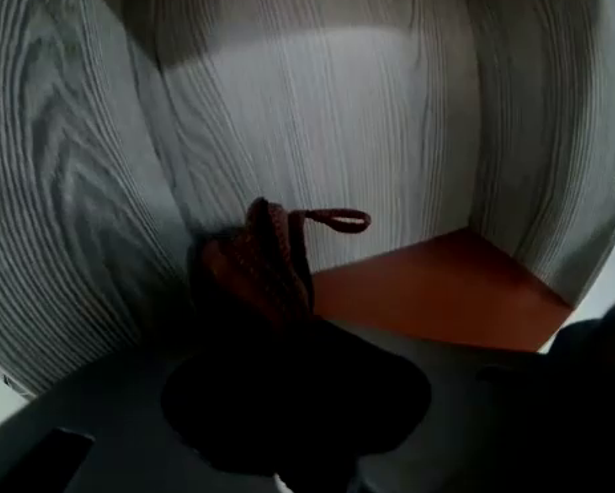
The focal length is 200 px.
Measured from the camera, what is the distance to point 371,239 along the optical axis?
17.3 centimetres

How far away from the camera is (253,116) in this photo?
0.341 feet

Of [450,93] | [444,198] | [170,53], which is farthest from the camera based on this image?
[444,198]

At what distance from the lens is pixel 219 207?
0.432 feet

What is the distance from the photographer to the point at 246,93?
0.313 ft

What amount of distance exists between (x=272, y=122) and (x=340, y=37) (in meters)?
0.07

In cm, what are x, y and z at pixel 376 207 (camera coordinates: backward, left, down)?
(-15.5, -5.6, -3.0)

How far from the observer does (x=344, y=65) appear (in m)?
0.10

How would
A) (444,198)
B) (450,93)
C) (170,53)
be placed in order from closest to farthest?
(170,53) → (450,93) → (444,198)

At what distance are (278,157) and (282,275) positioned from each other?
0.07m

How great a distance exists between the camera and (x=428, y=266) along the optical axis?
162 millimetres

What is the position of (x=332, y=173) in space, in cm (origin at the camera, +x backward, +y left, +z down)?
(-13.4, -1.8, -5.1)

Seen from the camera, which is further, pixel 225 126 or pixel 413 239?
pixel 413 239

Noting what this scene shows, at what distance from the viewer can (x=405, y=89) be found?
10.7 centimetres

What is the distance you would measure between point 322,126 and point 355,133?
0.02m

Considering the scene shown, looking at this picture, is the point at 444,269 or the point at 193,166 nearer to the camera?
the point at 193,166

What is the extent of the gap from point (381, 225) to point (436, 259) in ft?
0.20

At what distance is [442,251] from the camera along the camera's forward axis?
16.9 cm

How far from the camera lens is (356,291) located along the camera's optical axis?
158 millimetres

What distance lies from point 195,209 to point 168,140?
50 mm

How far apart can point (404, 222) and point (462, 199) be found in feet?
0.23

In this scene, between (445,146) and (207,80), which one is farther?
(445,146)

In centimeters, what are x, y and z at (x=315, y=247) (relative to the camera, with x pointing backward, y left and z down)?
(-16.6, -0.7, 0.1)
